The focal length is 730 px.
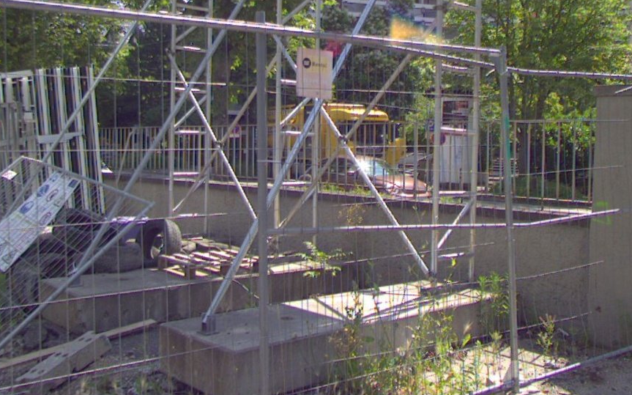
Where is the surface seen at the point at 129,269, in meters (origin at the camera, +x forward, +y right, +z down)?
(6.57, -1.70, 0.62)

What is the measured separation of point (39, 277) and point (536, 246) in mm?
4416

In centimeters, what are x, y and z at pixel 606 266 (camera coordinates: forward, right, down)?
(562, 218, 50)

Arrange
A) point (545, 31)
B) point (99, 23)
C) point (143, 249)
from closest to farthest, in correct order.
point (143, 249), point (99, 23), point (545, 31)

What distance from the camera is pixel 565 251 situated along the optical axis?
235 inches

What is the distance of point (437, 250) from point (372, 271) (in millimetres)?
877

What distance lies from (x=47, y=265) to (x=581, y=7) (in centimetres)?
2828

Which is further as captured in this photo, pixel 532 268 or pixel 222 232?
pixel 222 232

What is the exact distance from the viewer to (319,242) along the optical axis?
8109 millimetres

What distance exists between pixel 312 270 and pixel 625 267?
2.73 meters

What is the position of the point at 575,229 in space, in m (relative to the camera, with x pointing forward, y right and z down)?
(5.92, 2.06, 0.24)

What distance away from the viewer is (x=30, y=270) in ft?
19.8

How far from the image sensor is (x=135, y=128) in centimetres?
1154

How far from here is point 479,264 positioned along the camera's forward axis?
259 inches

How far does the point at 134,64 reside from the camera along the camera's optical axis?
64.0 m

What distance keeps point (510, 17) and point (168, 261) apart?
81.9 ft

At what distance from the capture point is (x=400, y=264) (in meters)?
7.25

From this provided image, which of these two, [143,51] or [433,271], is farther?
[143,51]

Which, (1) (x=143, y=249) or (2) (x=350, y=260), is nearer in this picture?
(1) (x=143, y=249)

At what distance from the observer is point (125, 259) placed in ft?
21.4

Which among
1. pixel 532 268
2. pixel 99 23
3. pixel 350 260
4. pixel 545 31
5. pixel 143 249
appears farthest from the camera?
pixel 545 31

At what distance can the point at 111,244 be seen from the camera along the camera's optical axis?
6515mm

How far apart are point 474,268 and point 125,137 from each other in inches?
272
